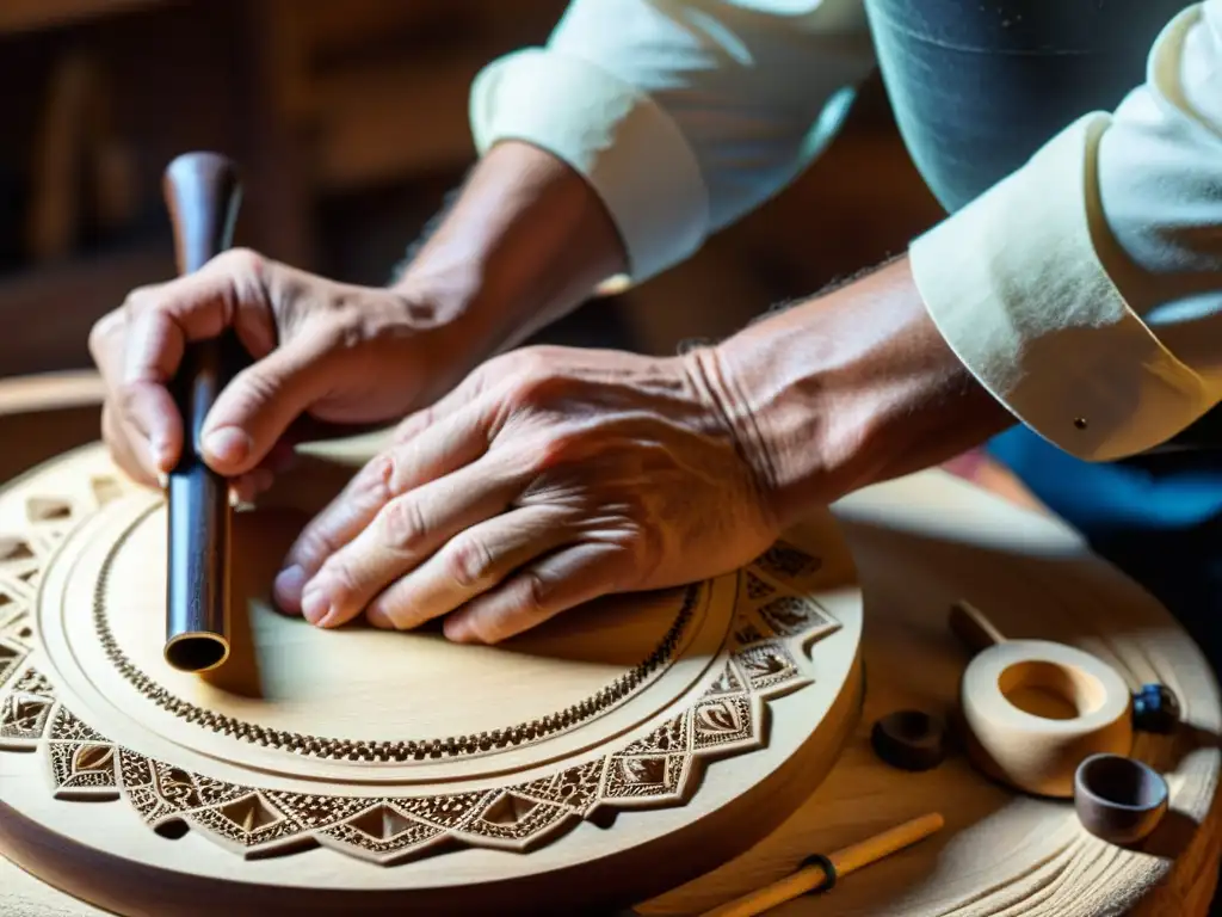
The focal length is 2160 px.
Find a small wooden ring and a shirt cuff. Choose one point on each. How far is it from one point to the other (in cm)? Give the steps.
Small wooden ring: at (1040, 734), depth ~ 72.5 cm
Shirt cuff: at (1054, 309), depth ~ 75.4 cm
Gap across the image ~ 14.5 cm
Depth gap = 75.4 - 72.5 = 2.9 cm
Distance = sqrt(gap across the image**2 + depth gap**2) = sqrt(14.5**2 + 2.9**2) = 14.8 cm
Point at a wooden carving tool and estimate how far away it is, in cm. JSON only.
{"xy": [197, 395], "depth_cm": 82.8}
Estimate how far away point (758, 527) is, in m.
0.79
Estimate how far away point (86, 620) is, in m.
0.77
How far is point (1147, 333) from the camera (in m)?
0.75
